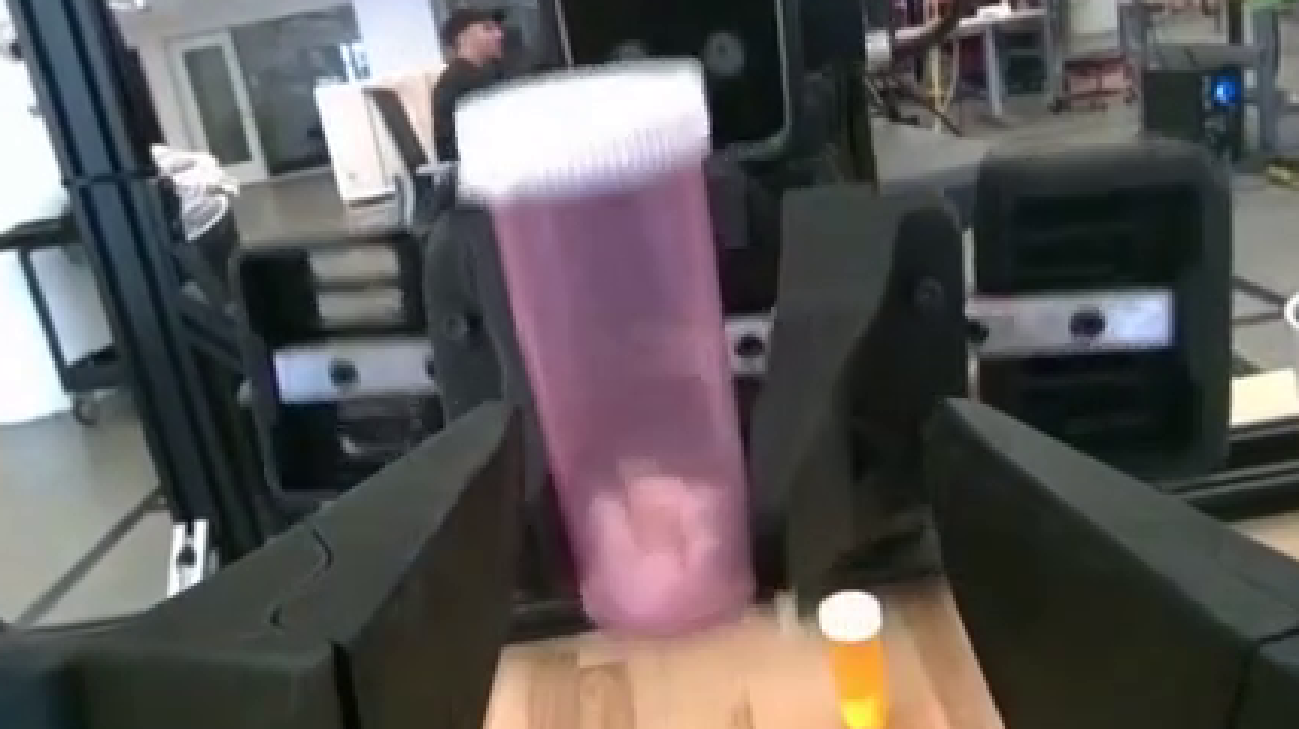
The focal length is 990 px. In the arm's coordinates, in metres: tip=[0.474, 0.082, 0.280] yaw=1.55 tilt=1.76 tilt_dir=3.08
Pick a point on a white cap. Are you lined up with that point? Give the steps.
White cap: pixel (578, 132)
Where the gripper would land if lowered vertically: (735, 442)
Error right in the picture ≈ -0.010 m
Error up in the picture ≈ -0.008 m (as if seen from straight overhead; perspective puts the point's pixel above the landing spot)
Picture right, in the arm's axes = (cos(yaw), sin(yaw)) = (cos(1.55), sin(1.55)) = (0.021, 1.000)
Picture up, in the arm's axes = (-sin(yaw), cos(yaw)) = (-1.000, 0.021)
Move = error right × picture right + error up × picture up = -0.010 × (0.021, 1.000) + (-0.008) × (-1.000, 0.021) = (0.008, -0.010) m
New position = tip + move = (0.474, 0.082) + (0.008, -0.010) = (0.482, 0.072) m
Length of the move = √(0.008² + (-0.010)²) = 0.013 m
Lined up (within 0.02 m)? 0.013 < 0.02, so yes
